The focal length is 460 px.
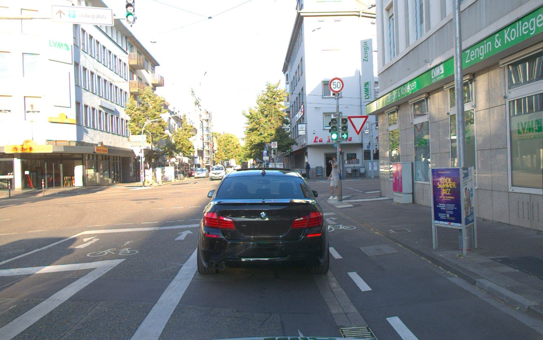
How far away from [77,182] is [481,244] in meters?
36.5

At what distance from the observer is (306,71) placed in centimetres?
4686

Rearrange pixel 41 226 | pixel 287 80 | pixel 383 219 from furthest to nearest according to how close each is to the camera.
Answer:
pixel 287 80 > pixel 41 226 > pixel 383 219

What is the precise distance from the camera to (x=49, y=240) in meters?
9.89

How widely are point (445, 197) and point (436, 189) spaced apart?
0.20m

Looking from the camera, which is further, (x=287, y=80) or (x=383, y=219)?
(x=287, y=80)

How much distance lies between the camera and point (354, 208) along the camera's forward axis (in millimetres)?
14678

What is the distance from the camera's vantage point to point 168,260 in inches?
298

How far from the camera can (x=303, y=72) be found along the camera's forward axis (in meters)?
48.7

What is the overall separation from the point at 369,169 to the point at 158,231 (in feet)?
124

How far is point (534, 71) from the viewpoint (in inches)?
371

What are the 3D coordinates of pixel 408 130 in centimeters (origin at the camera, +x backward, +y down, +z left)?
(-1558, -119, -452)

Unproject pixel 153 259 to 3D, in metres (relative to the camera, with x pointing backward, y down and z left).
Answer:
(-7.71, 1.48, 2.06)

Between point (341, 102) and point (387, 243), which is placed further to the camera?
point (341, 102)

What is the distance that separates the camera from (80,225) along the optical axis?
12.5m

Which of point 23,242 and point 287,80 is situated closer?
point 23,242

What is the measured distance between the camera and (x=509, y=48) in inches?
337

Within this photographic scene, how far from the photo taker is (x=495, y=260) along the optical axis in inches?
249

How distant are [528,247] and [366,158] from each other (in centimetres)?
4090

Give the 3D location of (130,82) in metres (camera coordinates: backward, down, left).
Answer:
(-53.11, -9.40, 16.94)

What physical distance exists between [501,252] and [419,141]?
27.9 ft

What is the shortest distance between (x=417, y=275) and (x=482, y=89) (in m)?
6.05

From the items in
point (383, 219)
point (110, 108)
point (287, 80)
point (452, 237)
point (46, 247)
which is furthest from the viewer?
point (287, 80)
